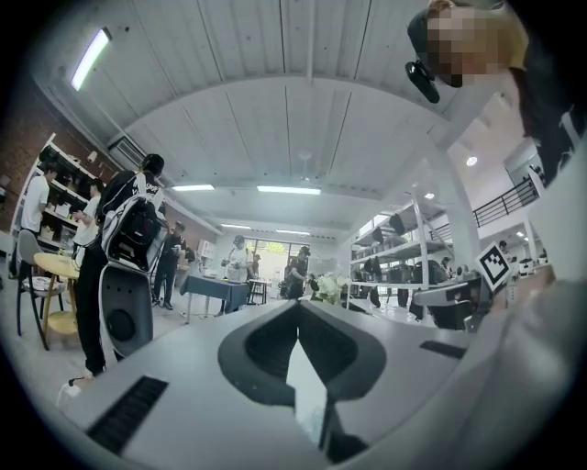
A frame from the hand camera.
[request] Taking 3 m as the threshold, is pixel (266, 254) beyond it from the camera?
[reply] Yes.
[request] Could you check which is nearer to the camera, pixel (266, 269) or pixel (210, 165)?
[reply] Pixel (210, 165).
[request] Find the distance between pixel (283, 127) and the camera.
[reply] 1.63 m.
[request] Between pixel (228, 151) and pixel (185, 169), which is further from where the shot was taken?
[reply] Pixel (185, 169).
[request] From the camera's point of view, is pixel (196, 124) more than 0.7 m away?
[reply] Yes.
